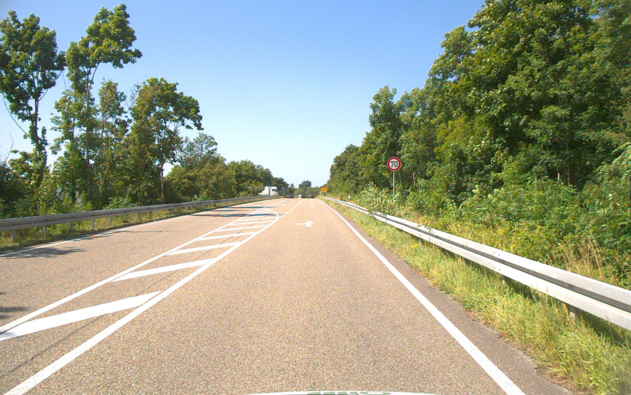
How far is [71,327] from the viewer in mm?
6053

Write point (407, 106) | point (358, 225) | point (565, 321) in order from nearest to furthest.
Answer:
point (565, 321), point (358, 225), point (407, 106)

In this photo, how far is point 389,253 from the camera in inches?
538

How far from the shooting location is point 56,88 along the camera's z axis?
3440cm

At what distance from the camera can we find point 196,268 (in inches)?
425

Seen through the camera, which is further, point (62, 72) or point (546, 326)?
point (62, 72)

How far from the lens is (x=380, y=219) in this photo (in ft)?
70.4

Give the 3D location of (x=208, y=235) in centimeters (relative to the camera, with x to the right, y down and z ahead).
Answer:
(-402, 141, 1906)

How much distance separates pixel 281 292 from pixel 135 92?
38.9m

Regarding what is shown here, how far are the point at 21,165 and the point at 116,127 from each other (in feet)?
60.6

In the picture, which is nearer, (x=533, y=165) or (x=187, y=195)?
(x=533, y=165)

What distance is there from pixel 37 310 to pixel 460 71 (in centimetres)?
1968

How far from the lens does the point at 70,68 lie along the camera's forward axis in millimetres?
35741

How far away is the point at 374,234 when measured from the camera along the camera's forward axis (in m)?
18.7

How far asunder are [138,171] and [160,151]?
2340 millimetres

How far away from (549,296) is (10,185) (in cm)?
2431

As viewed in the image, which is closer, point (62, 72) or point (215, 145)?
point (62, 72)

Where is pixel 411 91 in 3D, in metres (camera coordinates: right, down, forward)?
(8.62, -9.28, 50.27)

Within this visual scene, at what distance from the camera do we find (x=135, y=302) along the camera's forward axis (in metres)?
7.39

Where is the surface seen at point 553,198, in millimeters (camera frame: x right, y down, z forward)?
(7022, 120, 15992)

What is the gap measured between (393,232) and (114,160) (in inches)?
1293

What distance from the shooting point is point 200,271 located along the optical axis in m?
10.5

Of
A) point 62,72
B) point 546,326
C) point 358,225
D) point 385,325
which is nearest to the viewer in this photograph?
point 546,326
